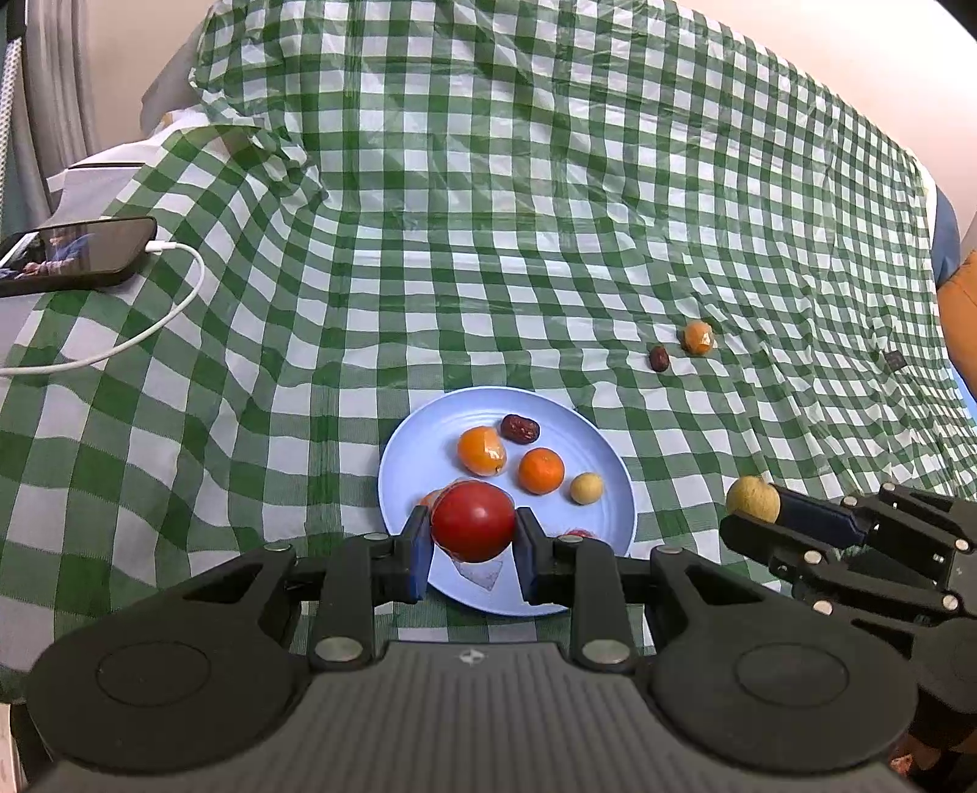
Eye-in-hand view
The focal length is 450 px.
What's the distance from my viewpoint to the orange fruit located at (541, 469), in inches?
13.6 inches.
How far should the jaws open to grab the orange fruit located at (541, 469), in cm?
3.6 centimeters.
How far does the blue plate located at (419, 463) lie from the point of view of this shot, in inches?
13.7 inches.
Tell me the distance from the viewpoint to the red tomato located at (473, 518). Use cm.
13.3 centimeters.
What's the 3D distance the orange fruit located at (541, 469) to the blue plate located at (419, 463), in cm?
9.5 centimeters.
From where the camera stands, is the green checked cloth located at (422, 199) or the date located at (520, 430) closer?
The date.
